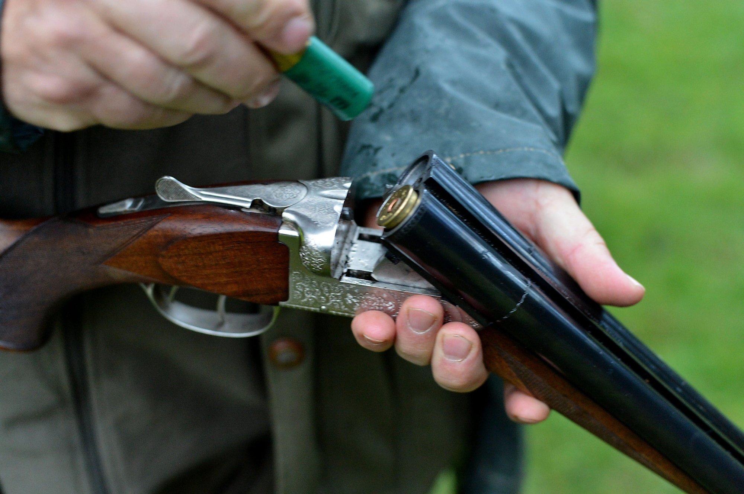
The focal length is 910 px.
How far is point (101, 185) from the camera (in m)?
0.490
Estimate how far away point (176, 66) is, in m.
0.386
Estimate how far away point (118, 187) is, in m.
0.495
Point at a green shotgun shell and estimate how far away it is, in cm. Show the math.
Pixel: (327, 78)
Edge pixels: (272, 51), (368, 105)
Size in pixels = sqrt((368 - 272)**2 + (105 - 51)**2) = 110 px
True size ~ 5.1 cm
Depth = focal length * true size / size in pixels = 910 * 5.1 / 110 = 42.2 cm
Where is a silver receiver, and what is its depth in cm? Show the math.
Pixel: (312, 248)
Edge pixels: (98, 212), (476, 325)
Size in pixels = sqrt((476 - 98)**2 + (325 - 212)**2) = 395 px
True size ~ 20.1 cm
Depth = focal length * true size / size in pixels = 910 * 20.1 / 395 = 46.3 cm
